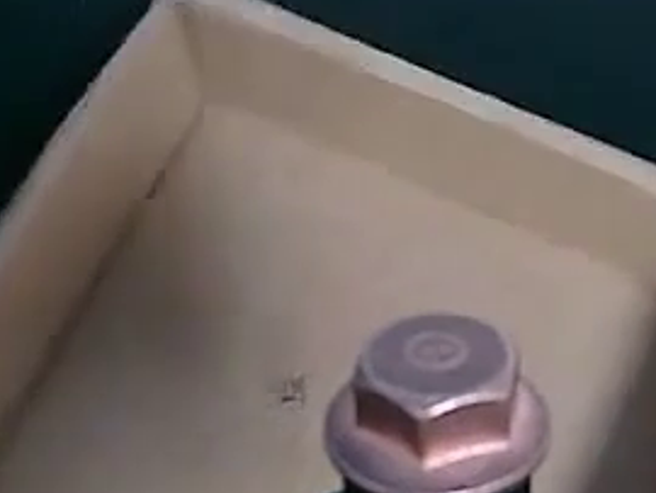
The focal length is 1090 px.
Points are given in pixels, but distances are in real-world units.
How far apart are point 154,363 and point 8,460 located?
0.040 m

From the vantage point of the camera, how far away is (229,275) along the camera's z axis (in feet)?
0.947

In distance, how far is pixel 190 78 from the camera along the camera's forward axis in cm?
29.6

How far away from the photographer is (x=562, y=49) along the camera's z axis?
12.13 inches

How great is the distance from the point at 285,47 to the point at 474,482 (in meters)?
0.181

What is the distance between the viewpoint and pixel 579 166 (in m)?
0.254

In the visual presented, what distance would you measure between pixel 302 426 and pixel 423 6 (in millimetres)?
128

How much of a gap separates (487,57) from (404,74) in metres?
0.051

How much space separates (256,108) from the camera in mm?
301

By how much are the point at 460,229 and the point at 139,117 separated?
8.5cm

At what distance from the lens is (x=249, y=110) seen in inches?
11.96

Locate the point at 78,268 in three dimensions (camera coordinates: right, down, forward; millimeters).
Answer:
(-61, 6, 288)

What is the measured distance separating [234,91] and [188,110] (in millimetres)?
15

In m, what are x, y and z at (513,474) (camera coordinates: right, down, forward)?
(0.018, 0.023, 0.107)

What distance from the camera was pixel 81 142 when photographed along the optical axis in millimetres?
274

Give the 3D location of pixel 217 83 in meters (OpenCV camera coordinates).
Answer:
(-0.028, -0.042, 0.297)

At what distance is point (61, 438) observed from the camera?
10.78 inches

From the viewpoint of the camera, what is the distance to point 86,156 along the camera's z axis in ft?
0.912
